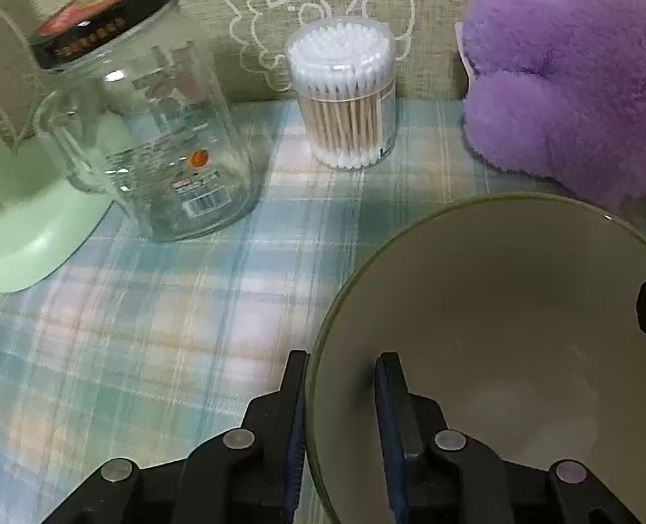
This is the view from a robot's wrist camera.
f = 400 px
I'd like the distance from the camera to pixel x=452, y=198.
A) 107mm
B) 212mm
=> B)
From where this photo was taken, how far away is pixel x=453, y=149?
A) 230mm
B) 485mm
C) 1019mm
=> A)
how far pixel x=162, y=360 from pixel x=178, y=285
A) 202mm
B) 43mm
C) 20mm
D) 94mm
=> B)
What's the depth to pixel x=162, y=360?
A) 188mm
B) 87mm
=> A)
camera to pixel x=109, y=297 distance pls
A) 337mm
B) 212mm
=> B)
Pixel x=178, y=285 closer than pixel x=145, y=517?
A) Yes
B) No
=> B)
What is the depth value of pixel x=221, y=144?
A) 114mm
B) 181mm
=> B)
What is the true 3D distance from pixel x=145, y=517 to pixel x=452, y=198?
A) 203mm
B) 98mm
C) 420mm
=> A)
